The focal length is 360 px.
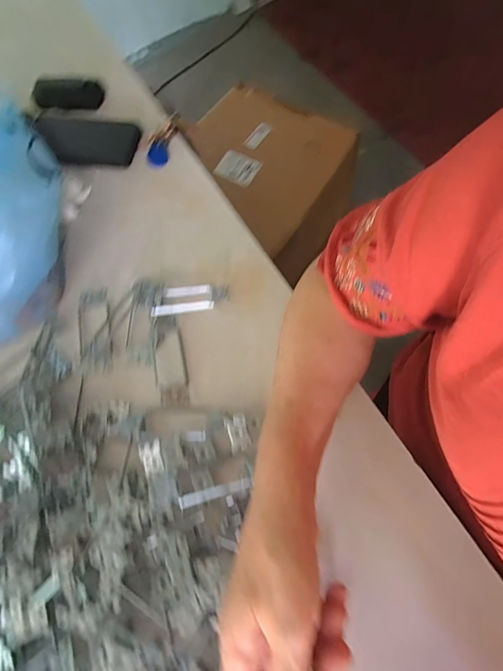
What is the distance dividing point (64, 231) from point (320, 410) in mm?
399

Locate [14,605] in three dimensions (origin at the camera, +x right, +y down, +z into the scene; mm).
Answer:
(-203, 231, 308)

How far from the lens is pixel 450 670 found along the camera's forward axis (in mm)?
303

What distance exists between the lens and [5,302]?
0.393 m

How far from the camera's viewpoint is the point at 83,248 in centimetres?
46.6

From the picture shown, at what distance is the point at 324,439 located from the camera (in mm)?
295

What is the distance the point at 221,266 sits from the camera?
1.473ft

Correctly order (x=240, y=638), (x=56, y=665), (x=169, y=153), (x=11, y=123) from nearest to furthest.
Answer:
(x=240, y=638) → (x=56, y=665) → (x=11, y=123) → (x=169, y=153)

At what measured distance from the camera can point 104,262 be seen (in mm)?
460

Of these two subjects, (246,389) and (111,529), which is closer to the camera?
(111,529)

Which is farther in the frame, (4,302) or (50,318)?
(50,318)

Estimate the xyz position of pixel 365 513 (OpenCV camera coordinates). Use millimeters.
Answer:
(113, 176, 354)

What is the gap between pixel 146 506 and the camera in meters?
0.334

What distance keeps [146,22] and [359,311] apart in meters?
2.150

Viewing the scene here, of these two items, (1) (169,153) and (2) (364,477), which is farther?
(1) (169,153)

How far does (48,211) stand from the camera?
1.306 feet

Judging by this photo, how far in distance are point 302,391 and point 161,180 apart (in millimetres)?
363

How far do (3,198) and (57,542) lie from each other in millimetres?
333

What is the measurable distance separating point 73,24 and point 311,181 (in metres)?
0.627

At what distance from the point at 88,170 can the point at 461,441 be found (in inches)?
20.91

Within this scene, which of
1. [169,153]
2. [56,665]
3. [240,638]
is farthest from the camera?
[169,153]

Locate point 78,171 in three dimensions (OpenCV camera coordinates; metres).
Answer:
(-0.235, -0.223, 0.488)

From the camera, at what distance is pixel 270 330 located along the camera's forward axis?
16.16 inches
